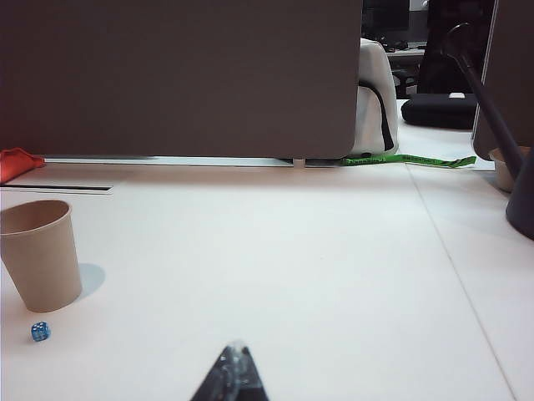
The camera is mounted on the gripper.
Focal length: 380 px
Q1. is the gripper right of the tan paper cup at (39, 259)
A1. Yes.

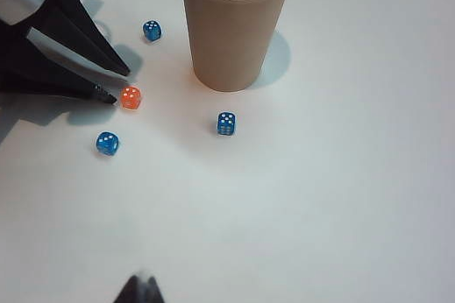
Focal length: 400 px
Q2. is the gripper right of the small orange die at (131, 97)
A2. Yes.

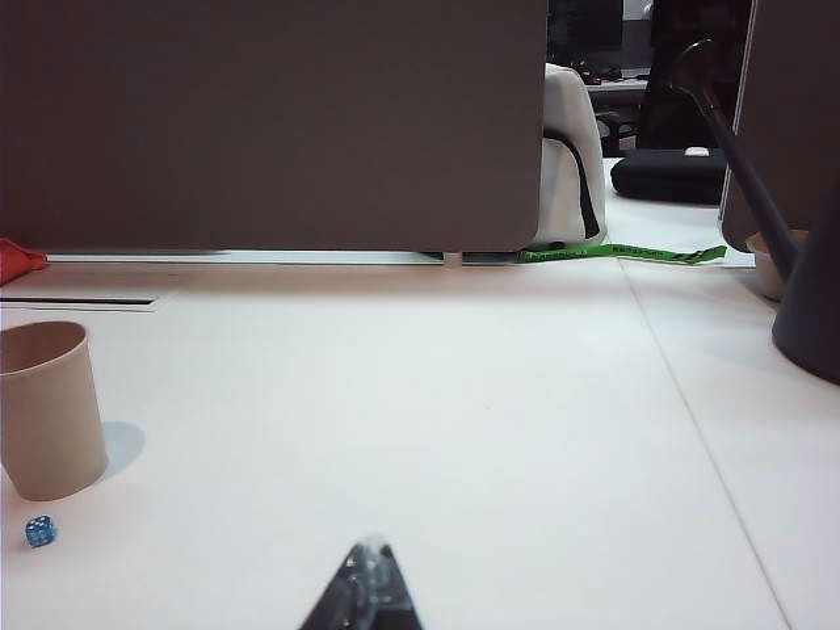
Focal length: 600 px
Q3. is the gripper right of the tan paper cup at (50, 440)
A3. Yes.

